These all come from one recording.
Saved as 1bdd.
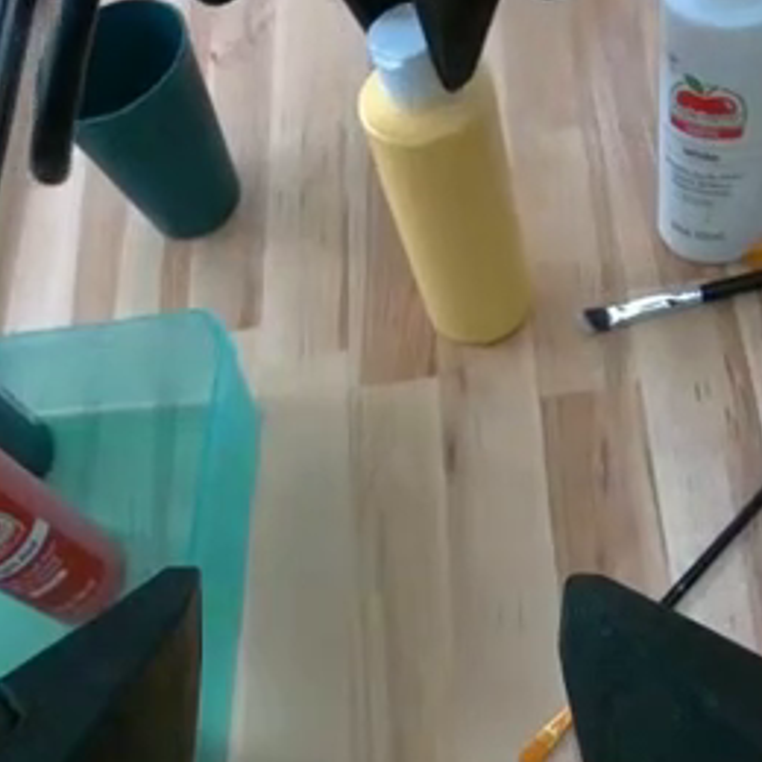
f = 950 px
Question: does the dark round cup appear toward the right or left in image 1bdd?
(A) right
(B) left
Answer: (B) left

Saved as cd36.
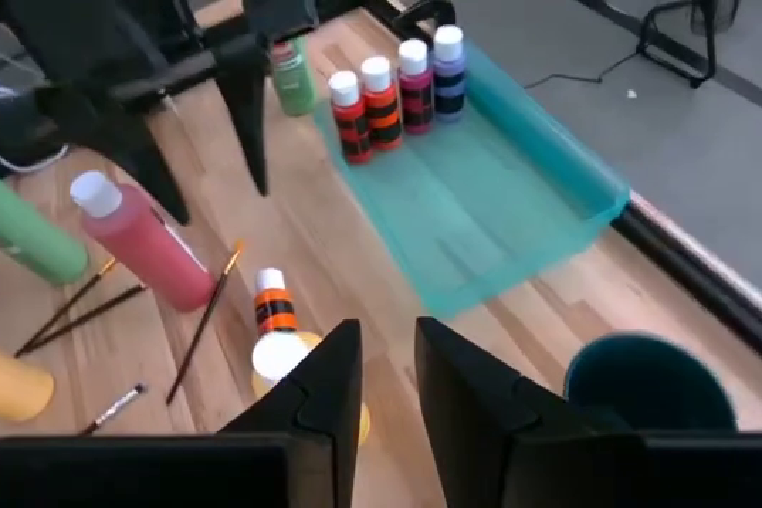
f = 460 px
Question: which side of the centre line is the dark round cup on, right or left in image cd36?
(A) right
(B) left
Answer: (A) right

